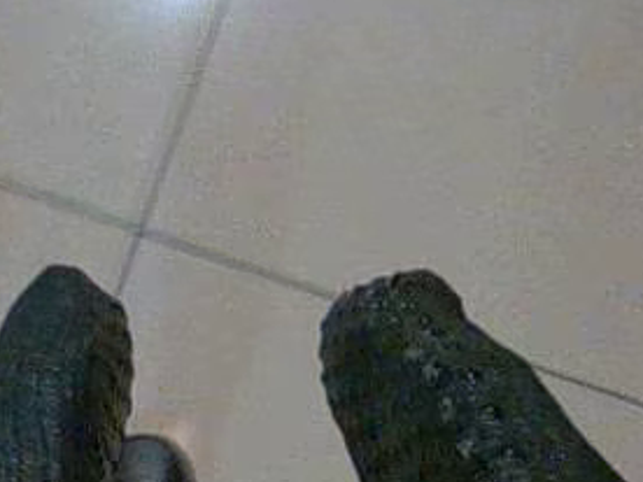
**Question:** Could you estimate how far the spot at pixel 45,136 is from the camera in cm? Roughly is fine. Digits only.
**Answer:** 64

**Question:** Could you estimate how far the spot at pixel 96,61 is from the camera in cm? Roughly is fine. Digits only.
**Answer:** 65

**Question:** Could you estimate how far the spot at pixel 68,252 is from the camera in cm? Roughly is fine. Digits only.
**Answer:** 62

**Question:** Could you estimate how far the spot at pixel 536,443 is from the camera in cm? Roughly is fine. Digits only.
**Answer:** 7

**Question:** Could you estimate how far the spot at pixel 234,266 is from the camera in cm? Roughly is fine. Digits only.
**Answer:** 65

